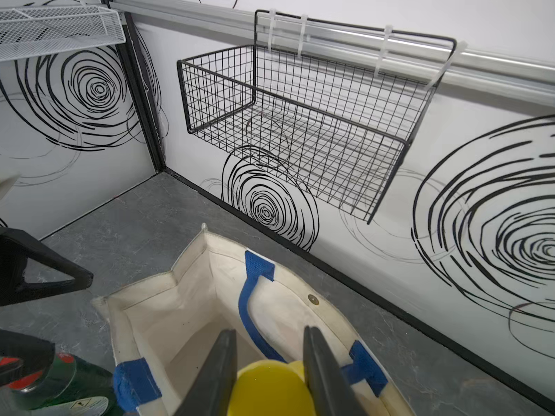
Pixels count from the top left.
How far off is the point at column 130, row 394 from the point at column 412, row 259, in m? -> 0.467 meters
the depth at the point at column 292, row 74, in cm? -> 36.9 centimeters
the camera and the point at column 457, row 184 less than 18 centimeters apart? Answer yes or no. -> No
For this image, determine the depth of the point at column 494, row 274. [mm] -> 385 millimeters
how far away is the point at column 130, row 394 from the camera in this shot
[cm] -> 18.0 centimeters
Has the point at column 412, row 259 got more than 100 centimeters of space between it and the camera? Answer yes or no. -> No
